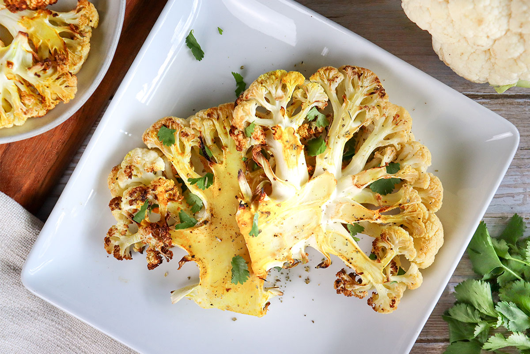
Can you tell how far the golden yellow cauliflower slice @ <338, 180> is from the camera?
I'd estimate 33.6 cm.
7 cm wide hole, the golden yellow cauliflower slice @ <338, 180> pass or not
nope
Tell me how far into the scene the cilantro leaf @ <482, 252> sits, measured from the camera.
Roughly 37.8 cm.
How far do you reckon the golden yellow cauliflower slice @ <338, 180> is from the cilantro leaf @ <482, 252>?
Best guess: 12.4 cm.
